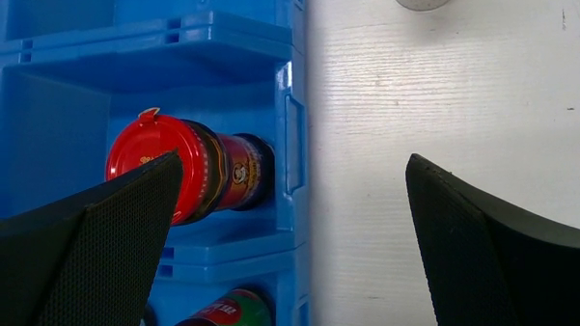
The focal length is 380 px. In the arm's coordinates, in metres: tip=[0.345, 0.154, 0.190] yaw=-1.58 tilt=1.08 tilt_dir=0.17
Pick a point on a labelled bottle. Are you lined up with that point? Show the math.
Labelled bottle: pixel (238, 319)
Where the gripper would land if lowered straight down: (365, 174)
Offset right in the picture ≈ -0.081 m
Offset up in the picture ≈ -0.105 m
Picture right, in the arm's axes = (cos(yaw), sin(yaw)) = (cos(-1.58), sin(-1.58)) = (-0.009, -1.000)
Picture up, in the arm's axes = (-sin(yaw), cos(yaw)) = (1.000, -0.009)
Move = offset right × picture right + offset up × picture up = -0.081 × (-0.009, -1.000) + (-0.105) × (1.000, -0.009) = (-0.104, 0.082) m
Target = tip + move = (0.345, 0.154) + (-0.104, 0.082) = (0.241, 0.236) m
Distance to move = √((-0.104)² + 0.082²) = 0.132 m
Lined up (within 0.02 m)? 0.132 ≥ 0.02, so no
